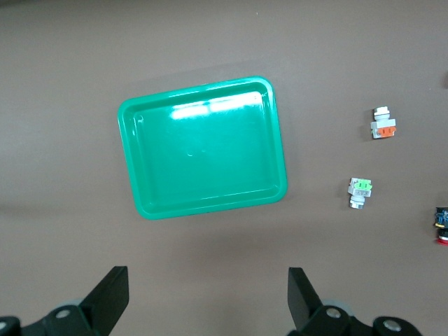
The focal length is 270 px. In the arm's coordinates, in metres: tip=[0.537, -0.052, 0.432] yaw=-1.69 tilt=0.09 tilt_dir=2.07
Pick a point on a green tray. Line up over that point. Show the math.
Green tray: at (203, 145)
Going straight down, the gripper lands at: (236, 170)
Error right in the picture: about -0.072 m
Error up in the picture: about 0.058 m
Picture right, in the arm's axes = (cos(yaw), sin(yaw)) = (cos(-1.69), sin(-1.69)) = (-0.119, -0.993)
Picture up, in the arm's axes = (-sin(yaw), cos(yaw)) = (0.993, -0.119)
Move = error right * picture right + error up * picture up = -0.072 * (-0.119, -0.993) + 0.058 * (0.993, -0.119) = (0.066, 0.065) m
New position = tip + move = (0.537, -0.052) + (0.066, 0.065) = (0.603, 0.013) m
Length of the move = sqrt(0.066^2 + 0.065^2) = 0.093 m
Lined up before moving (within 0.02 m)? 0.093 >= 0.02, so no
